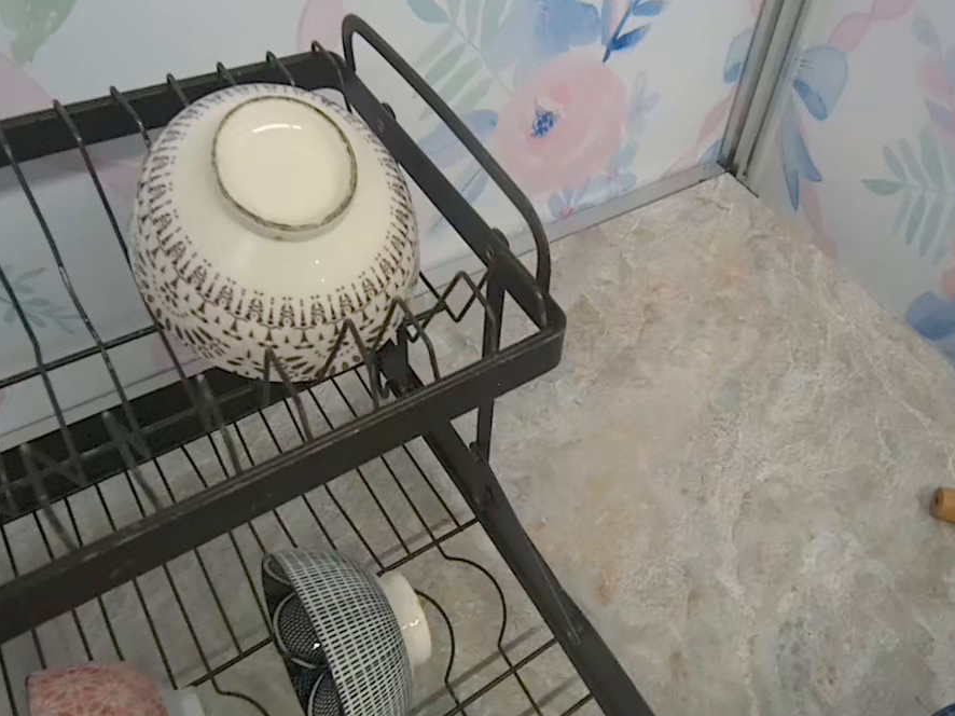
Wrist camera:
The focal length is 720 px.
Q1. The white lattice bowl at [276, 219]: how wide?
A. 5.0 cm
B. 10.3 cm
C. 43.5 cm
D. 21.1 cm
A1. B. 10.3 cm

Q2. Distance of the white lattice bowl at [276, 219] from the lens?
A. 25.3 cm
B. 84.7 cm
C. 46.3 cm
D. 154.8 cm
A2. A. 25.3 cm

